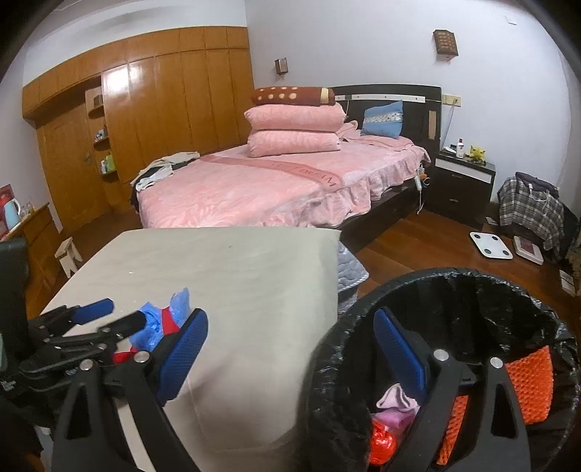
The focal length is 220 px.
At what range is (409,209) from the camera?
143.5 cm

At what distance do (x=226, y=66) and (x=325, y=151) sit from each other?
2.778 metres

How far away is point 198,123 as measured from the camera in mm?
2688

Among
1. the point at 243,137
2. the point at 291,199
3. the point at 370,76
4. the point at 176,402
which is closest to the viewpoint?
the point at 176,402

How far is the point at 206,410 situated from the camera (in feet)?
0.510

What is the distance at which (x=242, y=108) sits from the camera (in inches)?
118.67

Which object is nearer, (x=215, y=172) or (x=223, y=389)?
(x=223, y=389)

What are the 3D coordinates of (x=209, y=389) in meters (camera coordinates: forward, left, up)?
(0.175, 0.079, -0.138)

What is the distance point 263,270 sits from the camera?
326 mm

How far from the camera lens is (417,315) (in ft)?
0.817

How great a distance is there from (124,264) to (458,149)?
1.926m

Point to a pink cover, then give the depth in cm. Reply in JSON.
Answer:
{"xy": [275, 185], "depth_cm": 83.2}

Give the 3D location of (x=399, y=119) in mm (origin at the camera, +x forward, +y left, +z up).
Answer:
(1455, -894, 1055)

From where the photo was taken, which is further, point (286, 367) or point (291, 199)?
point (291, 199)

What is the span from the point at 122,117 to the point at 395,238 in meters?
3.335

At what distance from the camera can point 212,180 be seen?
3.261ft

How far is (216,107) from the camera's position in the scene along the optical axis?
8.989 feet

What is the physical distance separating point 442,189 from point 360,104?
1.193m
